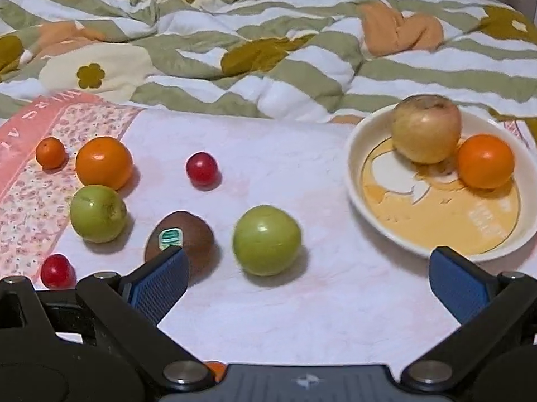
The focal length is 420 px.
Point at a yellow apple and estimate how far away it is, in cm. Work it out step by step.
Pixel: (425, 129)
Edges: (390, 130), (462, 130)
Size in pixels = 462 − 390 = 72 px
Actual size ≈ 7.0 cm
Distance from the camera = focal length × actual size / size in pixels = 420 × 7.0 / 72 = 40.8 cm
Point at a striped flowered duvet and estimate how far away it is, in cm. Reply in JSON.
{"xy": [244, 32], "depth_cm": 99.2}
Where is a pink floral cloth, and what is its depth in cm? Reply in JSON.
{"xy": [322, 311], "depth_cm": 30.7}
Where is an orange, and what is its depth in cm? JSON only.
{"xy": [485, 160], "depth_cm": 36.8}
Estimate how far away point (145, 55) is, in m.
0.858
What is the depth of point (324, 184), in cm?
40.2
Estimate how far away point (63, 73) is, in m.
0.813
